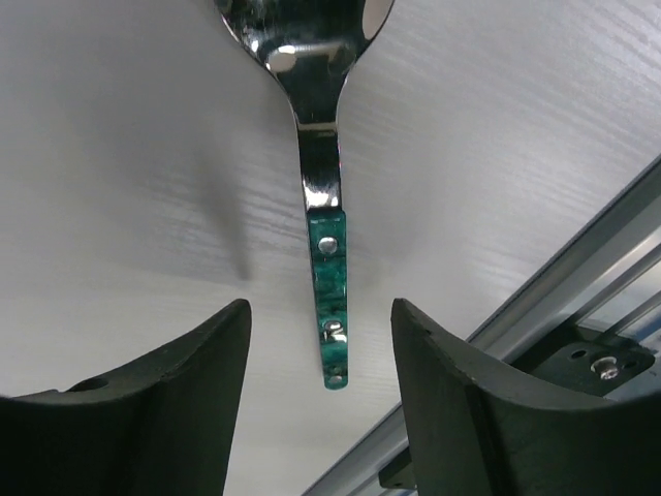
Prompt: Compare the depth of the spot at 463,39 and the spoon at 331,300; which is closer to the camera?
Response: spot at 463,39

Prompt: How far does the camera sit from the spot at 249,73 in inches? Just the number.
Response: 4.1

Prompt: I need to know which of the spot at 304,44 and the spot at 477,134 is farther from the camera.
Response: spot at 477,134

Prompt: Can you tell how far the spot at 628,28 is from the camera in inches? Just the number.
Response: 4.2

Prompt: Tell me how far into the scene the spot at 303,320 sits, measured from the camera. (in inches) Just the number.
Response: 6.8

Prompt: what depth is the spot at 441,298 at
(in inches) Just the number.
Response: 6.9

